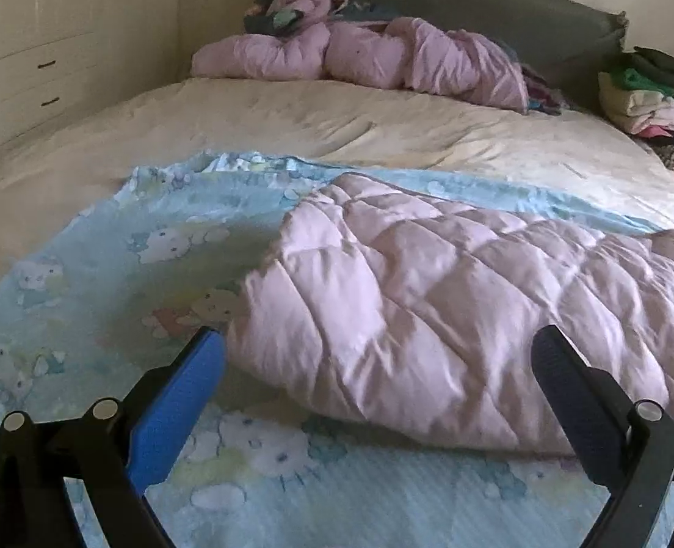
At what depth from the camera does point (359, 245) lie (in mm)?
289

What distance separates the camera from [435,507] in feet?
0.74

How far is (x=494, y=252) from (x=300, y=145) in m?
0.56

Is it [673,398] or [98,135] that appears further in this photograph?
[98,135]

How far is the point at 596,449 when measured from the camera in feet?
0.21

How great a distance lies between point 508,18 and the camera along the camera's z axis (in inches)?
57.76

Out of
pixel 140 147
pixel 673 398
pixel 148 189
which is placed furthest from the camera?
pixel 140 147

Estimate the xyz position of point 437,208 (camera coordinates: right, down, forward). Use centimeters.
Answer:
(10.2, -6.7, 37.1)

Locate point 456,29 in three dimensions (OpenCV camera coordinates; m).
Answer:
(0.593, -1.246, 1.560)

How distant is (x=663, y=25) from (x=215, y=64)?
2561 millimetres

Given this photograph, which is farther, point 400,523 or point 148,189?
point 148,189

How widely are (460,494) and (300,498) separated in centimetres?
11.4

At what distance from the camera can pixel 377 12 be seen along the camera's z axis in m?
1.42

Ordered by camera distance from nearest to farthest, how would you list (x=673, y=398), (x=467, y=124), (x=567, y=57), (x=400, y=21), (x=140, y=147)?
(x=673, y=398), (x=140, y=147), (x=467, y=124), (x=400, y=21), (x=567, y=57)

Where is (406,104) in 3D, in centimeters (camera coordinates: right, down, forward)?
(21.6, -53.5, 109.5)

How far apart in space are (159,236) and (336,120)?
24.14 inches

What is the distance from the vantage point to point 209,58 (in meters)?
1.25

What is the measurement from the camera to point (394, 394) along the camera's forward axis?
216 millimetres

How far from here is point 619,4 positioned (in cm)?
129.3

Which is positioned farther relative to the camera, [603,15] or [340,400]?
[603,15]

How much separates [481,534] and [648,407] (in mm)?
215

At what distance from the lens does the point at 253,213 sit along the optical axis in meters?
0.51

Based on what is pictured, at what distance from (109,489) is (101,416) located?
22mm
